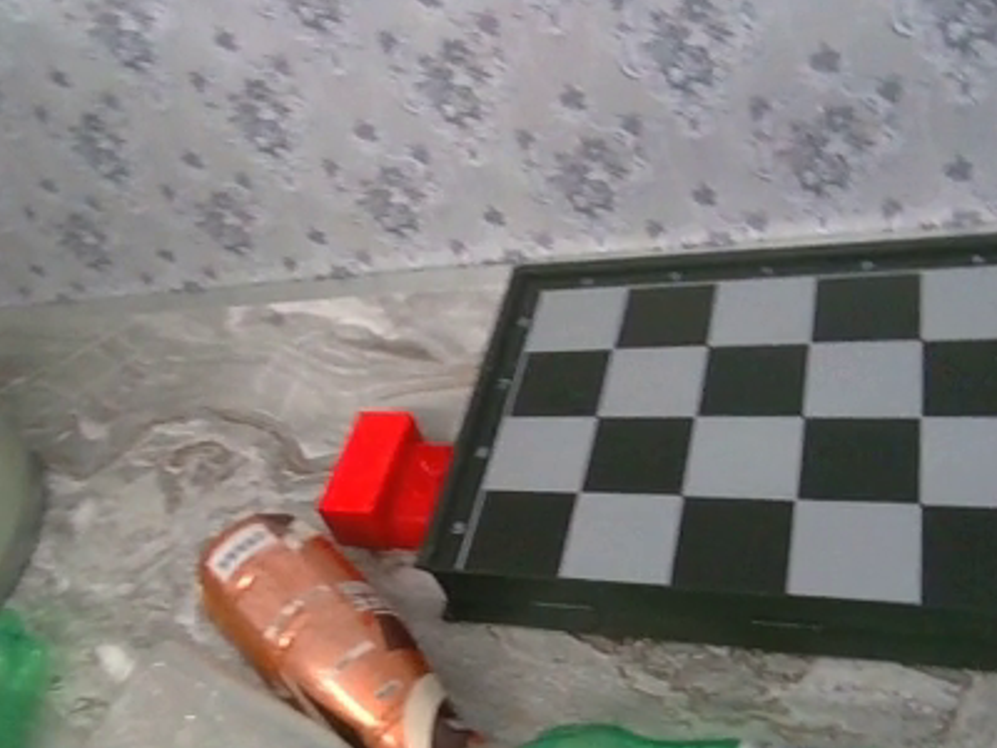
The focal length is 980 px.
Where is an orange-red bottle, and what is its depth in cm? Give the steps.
Pixel: (292, 604)
Edges: (322, 722), (414, 641)
Size in pixels = sqrt((414 - 322)^2 + (722 - 641)^2) = 123 px
True size: about 4.5 cm
Depth = focal length * true size / size in pixels = 980 * 4.5 / 123 = 35.9 cm
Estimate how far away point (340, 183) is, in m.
0.569
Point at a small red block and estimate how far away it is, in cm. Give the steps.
Pixel: (387, 479)
Edges: (361, 547), (413, 417)
Size in pixels = sqrt((413 - 361)^2 + (547 - 417)^2) = 140 px
True size: about 6.6 cm
Depth = focal length * true size / size in pixels = 980 * 6.6 / 140 = 46.2 cm
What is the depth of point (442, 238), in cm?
58.1
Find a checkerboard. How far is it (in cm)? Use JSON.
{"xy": [818, 447], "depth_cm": 35.9}
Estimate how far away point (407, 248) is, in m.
0.594
